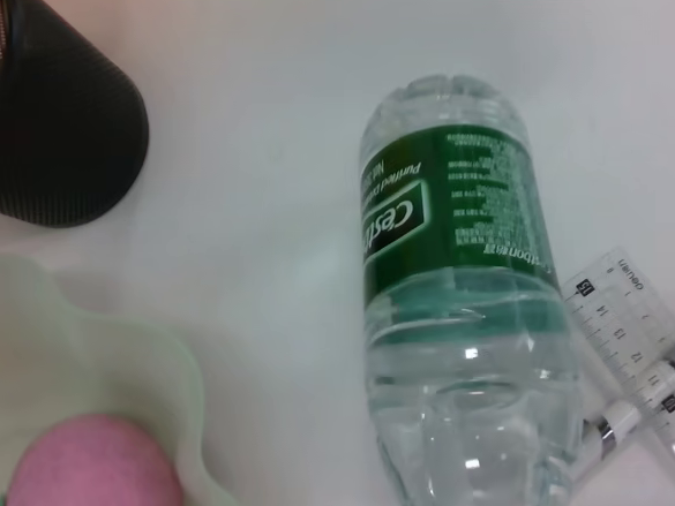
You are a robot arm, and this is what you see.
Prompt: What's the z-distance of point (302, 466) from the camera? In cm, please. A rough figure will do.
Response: Approximately 28cm.

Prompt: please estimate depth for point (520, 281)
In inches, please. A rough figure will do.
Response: Approximately 8in.

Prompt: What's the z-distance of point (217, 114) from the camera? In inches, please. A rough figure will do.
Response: Approximately 12in.

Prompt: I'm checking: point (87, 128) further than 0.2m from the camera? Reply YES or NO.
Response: YES.

